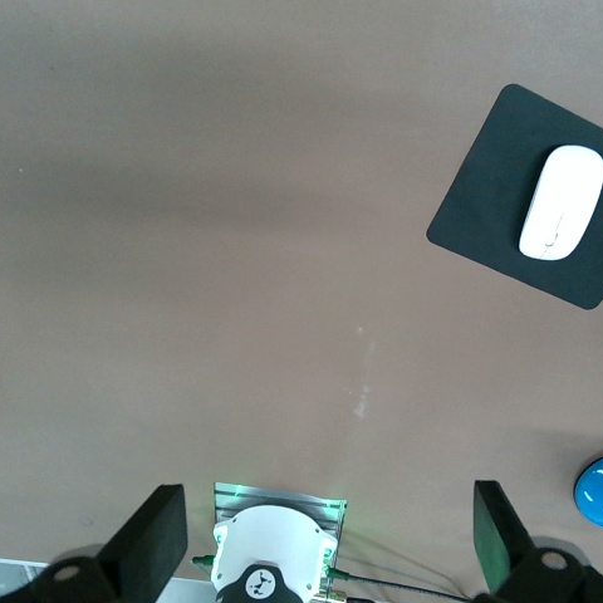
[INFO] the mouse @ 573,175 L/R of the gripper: right
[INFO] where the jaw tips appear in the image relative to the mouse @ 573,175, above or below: below
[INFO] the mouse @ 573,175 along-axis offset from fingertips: 28.4 centimeters
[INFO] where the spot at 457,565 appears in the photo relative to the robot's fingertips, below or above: below
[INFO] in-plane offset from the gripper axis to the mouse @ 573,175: 19.8 centimeters to the right, 15.6 centimeters up
